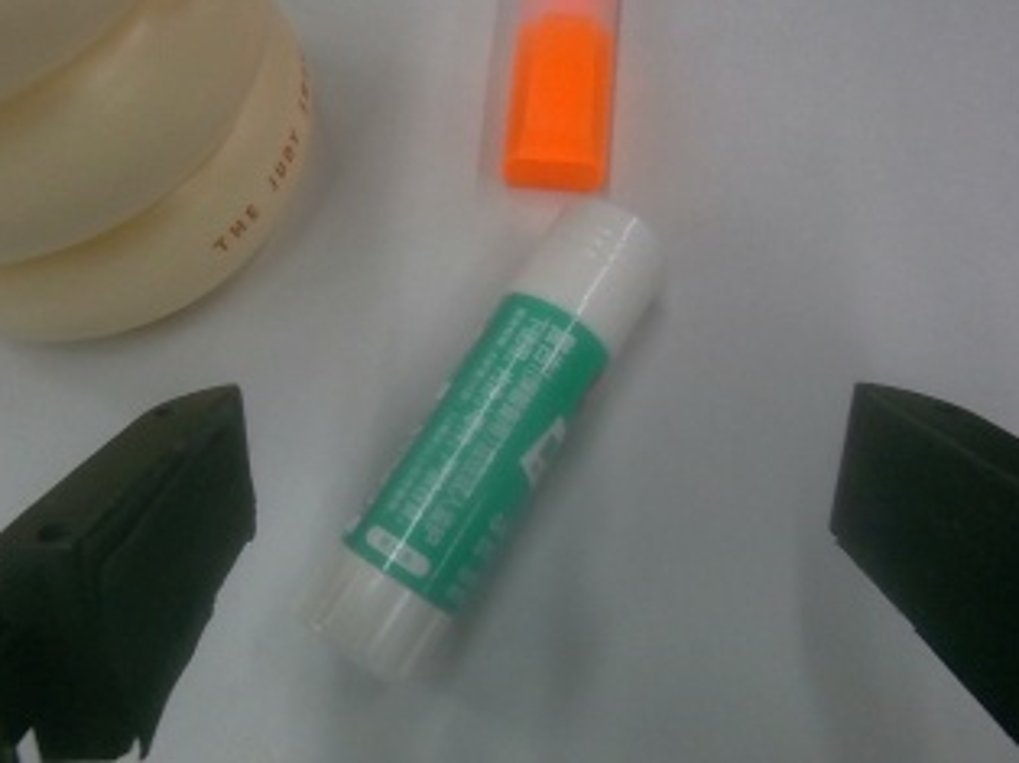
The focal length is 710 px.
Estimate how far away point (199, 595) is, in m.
0.078
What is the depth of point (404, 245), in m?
0.167
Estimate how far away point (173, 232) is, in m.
0.134
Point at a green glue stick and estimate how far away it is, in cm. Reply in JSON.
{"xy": [423, 543], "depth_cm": 12.2}
